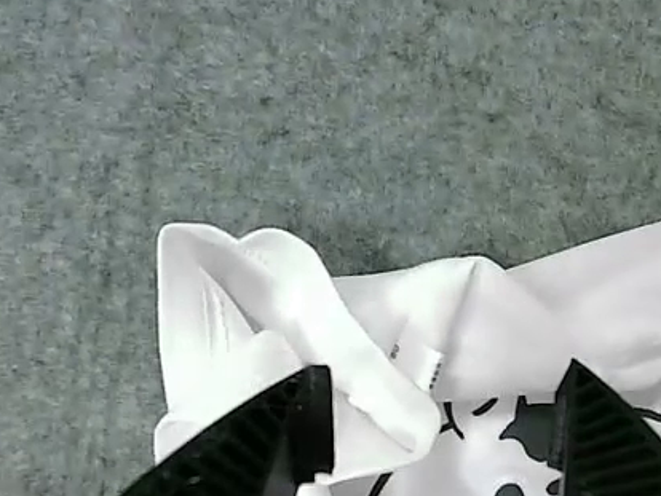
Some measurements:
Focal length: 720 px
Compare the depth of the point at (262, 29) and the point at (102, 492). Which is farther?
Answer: point at (262, 29)
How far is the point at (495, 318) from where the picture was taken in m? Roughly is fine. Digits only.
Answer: 0.20
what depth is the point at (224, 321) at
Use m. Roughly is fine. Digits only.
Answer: 0.19
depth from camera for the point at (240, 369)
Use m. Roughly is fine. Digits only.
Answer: 0.18
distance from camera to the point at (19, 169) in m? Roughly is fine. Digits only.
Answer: 0.25
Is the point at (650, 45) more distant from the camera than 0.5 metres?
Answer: No.
